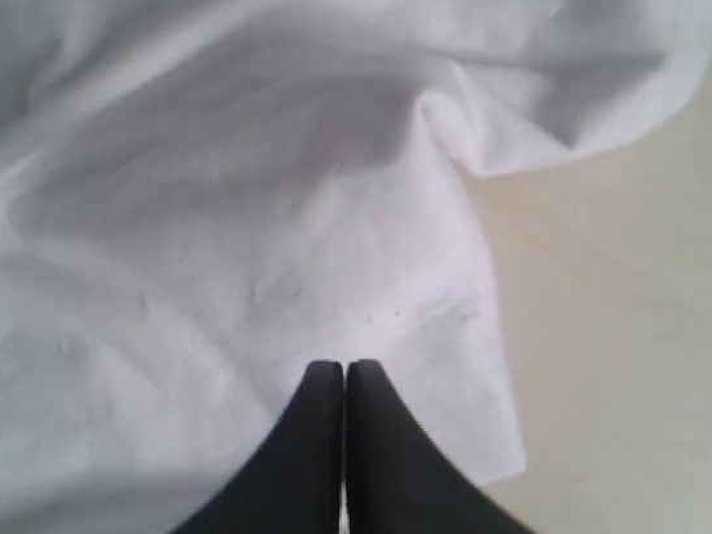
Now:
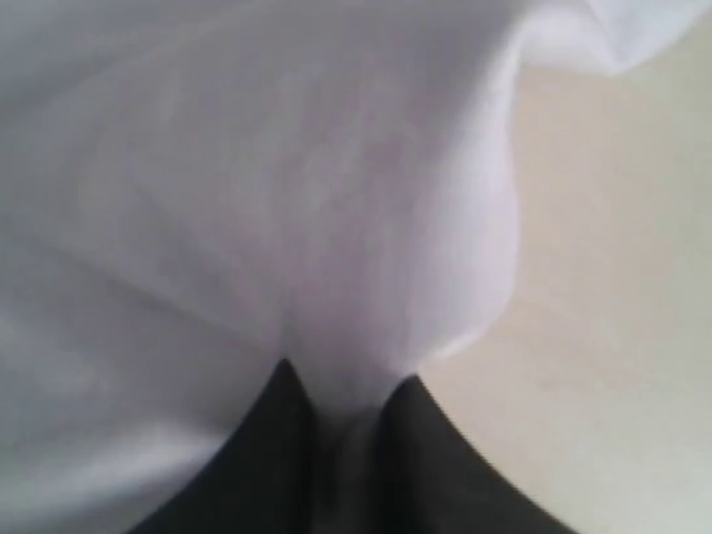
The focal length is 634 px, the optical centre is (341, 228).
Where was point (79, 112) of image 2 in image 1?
[273, 139]
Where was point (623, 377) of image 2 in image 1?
out of view
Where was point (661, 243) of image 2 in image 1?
out of view
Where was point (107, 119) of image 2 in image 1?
[293, 142]
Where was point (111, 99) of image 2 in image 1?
[295, 127]
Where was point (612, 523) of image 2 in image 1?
out of view
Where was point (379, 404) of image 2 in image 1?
on the gripper
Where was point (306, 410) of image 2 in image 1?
on the gripper
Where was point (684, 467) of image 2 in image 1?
out of view
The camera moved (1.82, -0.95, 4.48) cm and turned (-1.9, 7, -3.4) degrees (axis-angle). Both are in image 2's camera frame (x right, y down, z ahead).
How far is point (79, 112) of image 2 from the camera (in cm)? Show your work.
Match in image 1: (273, 139)
Lens distortion: small
With the camera's turn undone = (273, 139) rotated by (1.9, -7, 3.4) degrees = (199, 109)
Shift in x = 199 - 79 = 120 px
Pixels from centre = 199 - 341 = -142 px
Depth = (focal length * move right - pixels from centre * move ahead) / shift = (634 * 1.82 - (-142) * 4.48) / 120 = (1153.88 - (-636.16)) / 120 = 1790.04 / 120 = 14.9 cm
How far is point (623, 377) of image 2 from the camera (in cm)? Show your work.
Match in image 1: out of view, so can't triangulate
Depth ~ 17.6 cm
